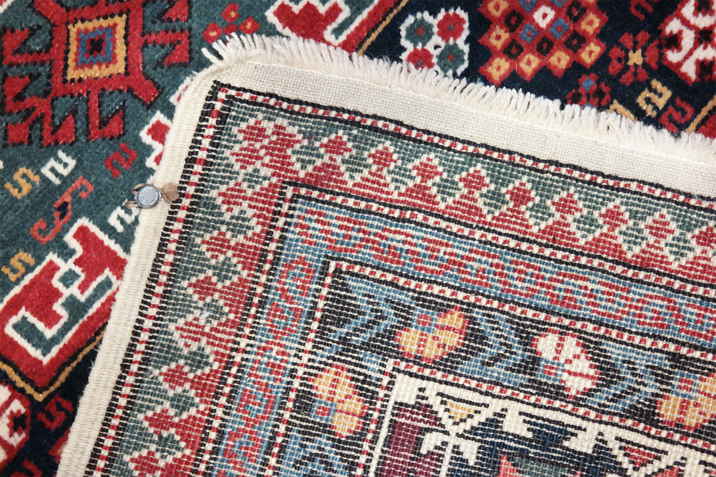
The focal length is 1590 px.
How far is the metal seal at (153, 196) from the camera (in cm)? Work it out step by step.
Edge pixels: (127, 201), (177, 198)
True size ~ 2.4 cm
Size in the image = sqrt((177 - 127)**2 + (201 - 198)**2) = 50 px
Distance = focal length * true size / size in the image = 1590 * 2.4 / 50 = 76.3 cm
